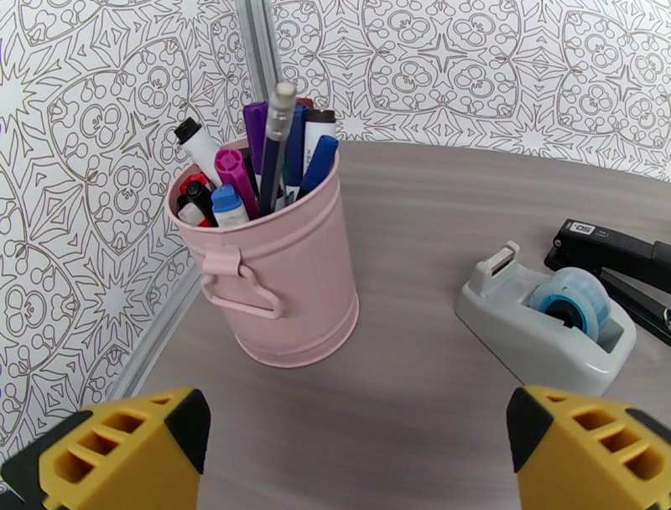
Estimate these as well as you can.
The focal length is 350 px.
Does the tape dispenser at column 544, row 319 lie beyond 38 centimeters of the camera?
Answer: no
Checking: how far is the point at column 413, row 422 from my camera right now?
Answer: around 17.7 centimeters
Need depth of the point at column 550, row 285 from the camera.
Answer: around 16.8 centimeters
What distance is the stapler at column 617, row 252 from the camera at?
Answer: around 19.5 centimeters
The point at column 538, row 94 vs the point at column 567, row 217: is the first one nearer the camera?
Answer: no
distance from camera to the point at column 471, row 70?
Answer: around 36.4 centimeters
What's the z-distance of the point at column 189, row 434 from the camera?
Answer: around 8.0 centimeters
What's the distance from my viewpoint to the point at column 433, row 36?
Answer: around 35.2 centimeters
